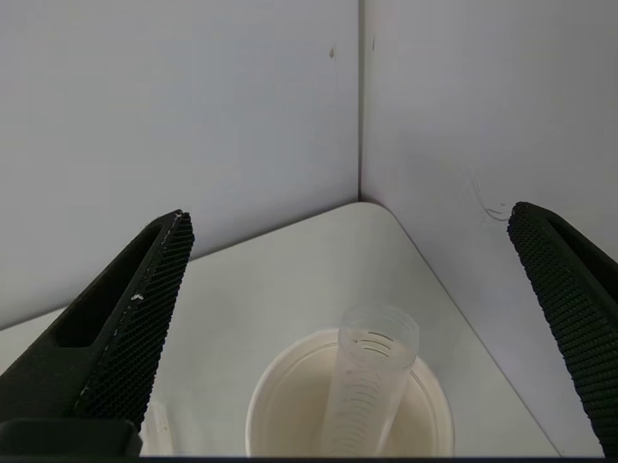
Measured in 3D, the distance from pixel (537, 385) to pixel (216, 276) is 22 centimetres.
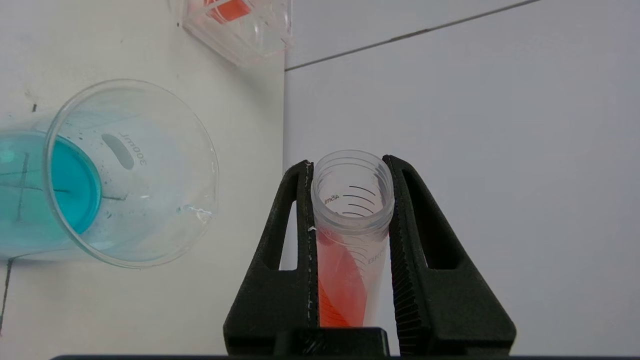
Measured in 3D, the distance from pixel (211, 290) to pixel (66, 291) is 12 centimetres.
